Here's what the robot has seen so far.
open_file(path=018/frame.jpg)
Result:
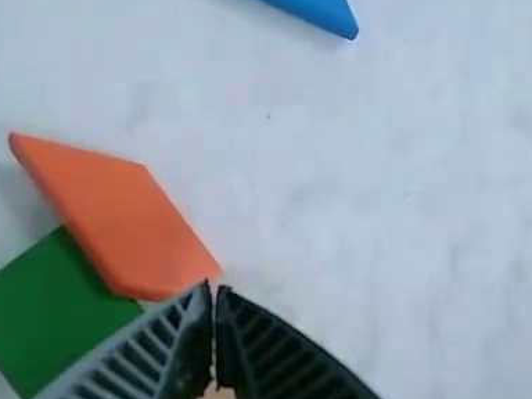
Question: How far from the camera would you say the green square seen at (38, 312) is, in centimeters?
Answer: 15.1cm

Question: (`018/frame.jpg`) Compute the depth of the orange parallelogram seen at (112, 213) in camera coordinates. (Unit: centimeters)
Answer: 15.2cm

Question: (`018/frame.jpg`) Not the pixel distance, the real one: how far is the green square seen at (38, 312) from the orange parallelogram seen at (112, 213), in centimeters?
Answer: 3.0cm

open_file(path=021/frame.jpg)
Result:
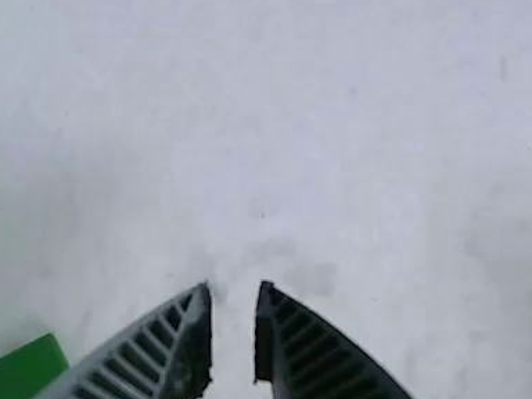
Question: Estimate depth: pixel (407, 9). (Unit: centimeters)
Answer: 23.2cm

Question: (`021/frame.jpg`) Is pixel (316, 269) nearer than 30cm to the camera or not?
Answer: yes

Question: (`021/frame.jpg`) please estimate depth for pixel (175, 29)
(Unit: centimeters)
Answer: 21.0cm

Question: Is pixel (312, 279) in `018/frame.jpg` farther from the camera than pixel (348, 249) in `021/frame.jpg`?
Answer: no

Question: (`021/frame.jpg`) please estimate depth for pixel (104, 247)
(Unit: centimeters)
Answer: 18.6cm

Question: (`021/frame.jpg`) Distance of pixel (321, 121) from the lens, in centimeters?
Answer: 21.2cm

